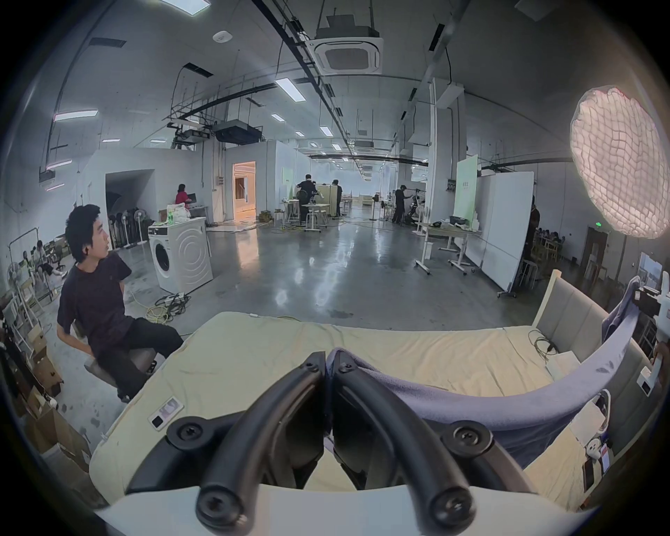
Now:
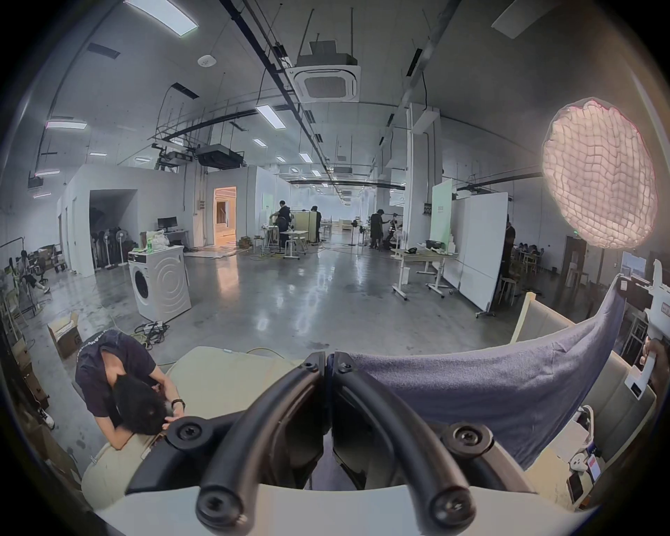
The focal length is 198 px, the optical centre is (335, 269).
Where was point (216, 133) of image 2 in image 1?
[233, 109]
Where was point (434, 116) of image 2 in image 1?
[458, 91]
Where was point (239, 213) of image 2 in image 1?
[259, 188]
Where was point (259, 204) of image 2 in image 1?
[279, 178]
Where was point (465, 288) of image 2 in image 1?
[487, 266]
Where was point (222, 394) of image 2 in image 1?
[247, 358]
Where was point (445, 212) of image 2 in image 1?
[470, 188]
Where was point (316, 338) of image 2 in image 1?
[339, 308]
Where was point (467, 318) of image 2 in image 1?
[488, 297]
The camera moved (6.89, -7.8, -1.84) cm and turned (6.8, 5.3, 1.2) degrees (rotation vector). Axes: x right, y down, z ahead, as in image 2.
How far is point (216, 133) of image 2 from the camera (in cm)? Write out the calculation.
Match in image 1: (233, 109)
Lens distortion: too large to triangulate
Depth ≈ 495.9 cm
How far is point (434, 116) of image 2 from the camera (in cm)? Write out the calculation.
Match in image 1: (458, 91)
Lens distortion: too large to triangulate
Depth ≈ 309.8 cm
